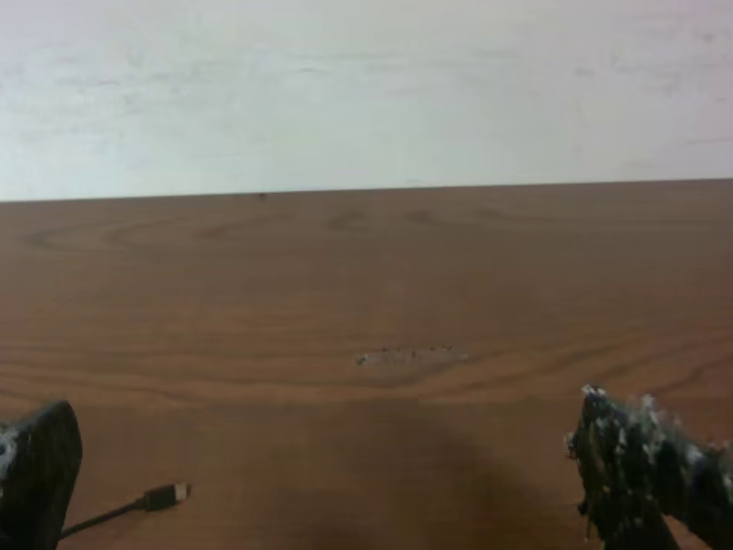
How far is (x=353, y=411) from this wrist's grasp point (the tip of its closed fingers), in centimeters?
22.3

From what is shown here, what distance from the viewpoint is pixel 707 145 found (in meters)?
0.61

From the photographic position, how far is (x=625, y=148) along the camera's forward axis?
607mm

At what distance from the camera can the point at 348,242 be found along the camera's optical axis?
0.49 meters

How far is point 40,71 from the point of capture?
1.660ft

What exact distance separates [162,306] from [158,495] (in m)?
0.18

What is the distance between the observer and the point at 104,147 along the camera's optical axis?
1.813ft

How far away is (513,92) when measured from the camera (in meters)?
0.56

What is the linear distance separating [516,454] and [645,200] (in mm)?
406

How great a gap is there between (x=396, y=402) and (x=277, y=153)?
35.9cm

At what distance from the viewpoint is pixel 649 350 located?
0.37m

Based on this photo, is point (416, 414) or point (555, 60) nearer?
point (416, 414)

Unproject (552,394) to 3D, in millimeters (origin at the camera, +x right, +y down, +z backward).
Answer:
(117, 76, -328)

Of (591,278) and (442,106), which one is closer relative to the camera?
(591,278)

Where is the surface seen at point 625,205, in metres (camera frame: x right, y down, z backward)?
(0.280, -0.076, -0.569)

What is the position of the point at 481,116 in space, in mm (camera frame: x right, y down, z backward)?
(128, -178, -572)

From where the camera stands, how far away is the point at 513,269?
17.86 inches

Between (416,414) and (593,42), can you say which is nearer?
(416,414)

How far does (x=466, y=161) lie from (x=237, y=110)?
0.890 ft

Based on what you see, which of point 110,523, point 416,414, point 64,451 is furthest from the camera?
point 416,414

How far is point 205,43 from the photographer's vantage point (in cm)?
50.8

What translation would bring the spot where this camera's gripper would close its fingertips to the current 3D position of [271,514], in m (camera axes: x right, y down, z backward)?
(-0.040, 0.089, -0.158)

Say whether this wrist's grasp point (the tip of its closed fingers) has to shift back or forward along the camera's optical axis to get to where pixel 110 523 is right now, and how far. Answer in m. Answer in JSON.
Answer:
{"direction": "forward", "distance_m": 0.149}

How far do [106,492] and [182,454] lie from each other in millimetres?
44

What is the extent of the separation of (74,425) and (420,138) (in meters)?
0.54

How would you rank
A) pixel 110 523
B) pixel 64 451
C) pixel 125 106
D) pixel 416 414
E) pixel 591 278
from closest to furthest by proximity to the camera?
pixel 64 451, pixel 110 523, pixel 416 414, pixel 591 278, pixel 125 106

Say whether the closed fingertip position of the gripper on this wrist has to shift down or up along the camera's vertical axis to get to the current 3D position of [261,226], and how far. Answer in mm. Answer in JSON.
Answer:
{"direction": "up", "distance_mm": 86}
